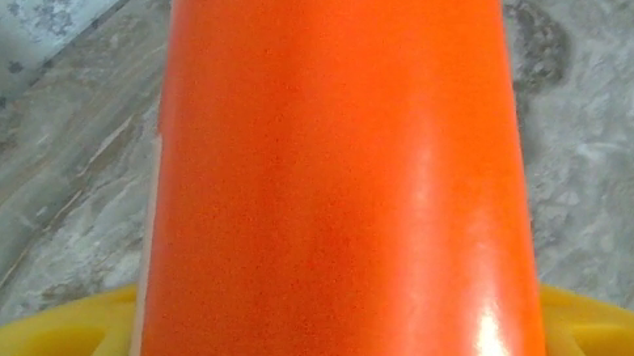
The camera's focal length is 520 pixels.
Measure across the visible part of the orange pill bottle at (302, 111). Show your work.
Physical size ≈ 4.7 cm
Endpoints: (161, 111), (515, 111)
Apparent size = 515 − 161 = 354 px
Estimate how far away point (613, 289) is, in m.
0.332
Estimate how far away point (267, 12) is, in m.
0.060
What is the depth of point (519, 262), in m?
0.061
